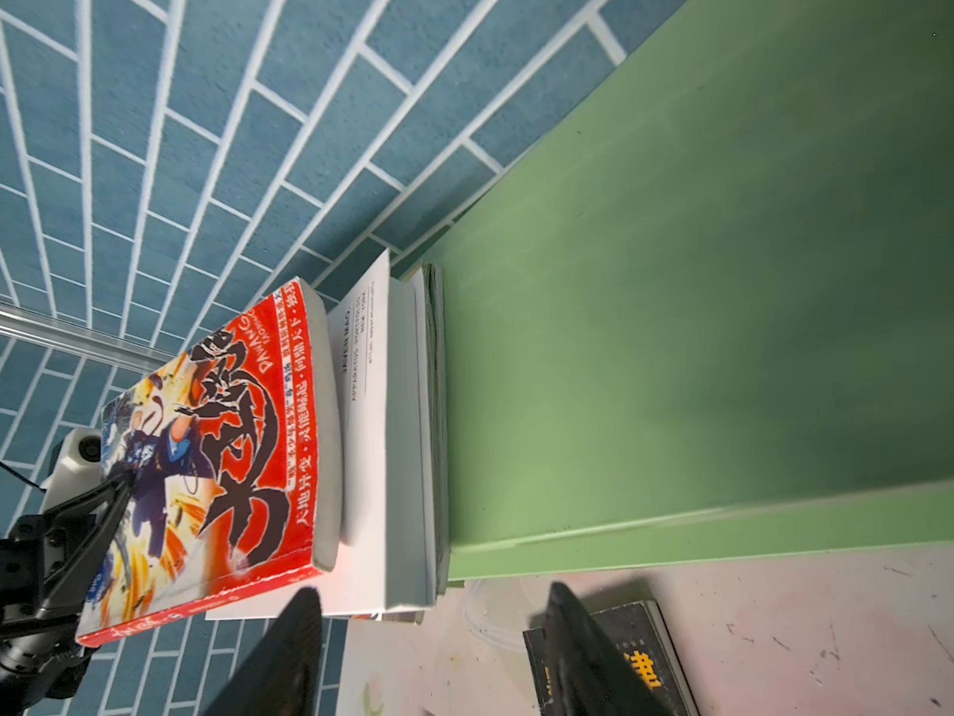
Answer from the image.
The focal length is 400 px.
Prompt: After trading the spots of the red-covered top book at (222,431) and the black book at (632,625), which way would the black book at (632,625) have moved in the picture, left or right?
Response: Left

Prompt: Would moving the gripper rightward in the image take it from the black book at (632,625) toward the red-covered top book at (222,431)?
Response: No

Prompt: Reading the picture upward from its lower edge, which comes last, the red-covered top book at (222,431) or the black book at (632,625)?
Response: The red-covered top book

